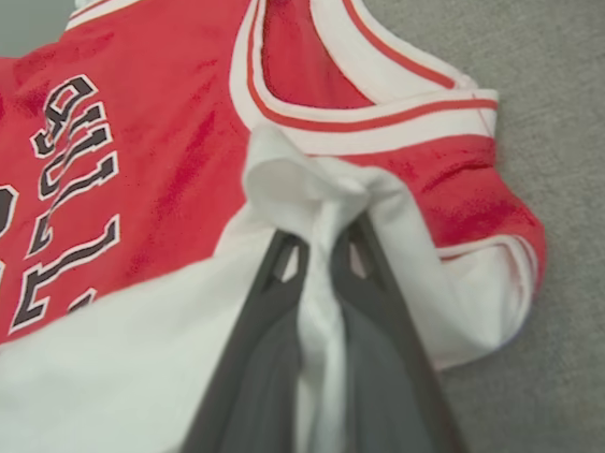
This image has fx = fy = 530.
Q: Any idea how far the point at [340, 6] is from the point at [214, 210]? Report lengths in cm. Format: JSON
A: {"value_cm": 9.4}
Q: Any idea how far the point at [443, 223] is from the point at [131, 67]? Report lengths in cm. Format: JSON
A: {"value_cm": 17.0}
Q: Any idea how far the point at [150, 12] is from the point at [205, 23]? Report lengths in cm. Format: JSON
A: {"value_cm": 4.2}
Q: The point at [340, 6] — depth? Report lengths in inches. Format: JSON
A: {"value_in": 7.9}
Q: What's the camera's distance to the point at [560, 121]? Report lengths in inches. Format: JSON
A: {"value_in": 5.8}
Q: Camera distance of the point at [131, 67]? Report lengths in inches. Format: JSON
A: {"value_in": 9.3}
